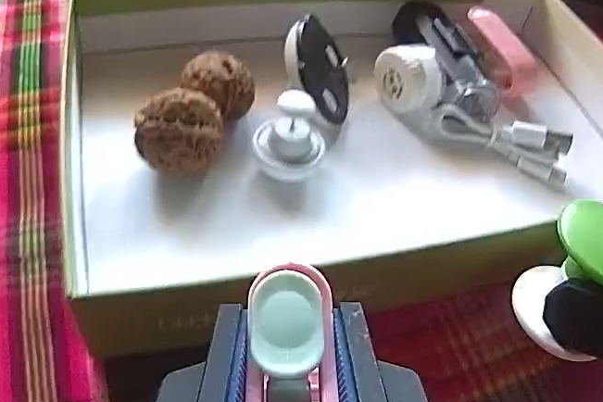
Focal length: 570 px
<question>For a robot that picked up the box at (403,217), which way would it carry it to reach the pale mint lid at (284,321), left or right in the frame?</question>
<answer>Left.</answer>
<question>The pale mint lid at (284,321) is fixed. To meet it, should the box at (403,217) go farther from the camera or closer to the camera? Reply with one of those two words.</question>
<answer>Closer.</answer>
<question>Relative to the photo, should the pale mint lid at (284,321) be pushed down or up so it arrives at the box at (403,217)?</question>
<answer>Up.</answer>
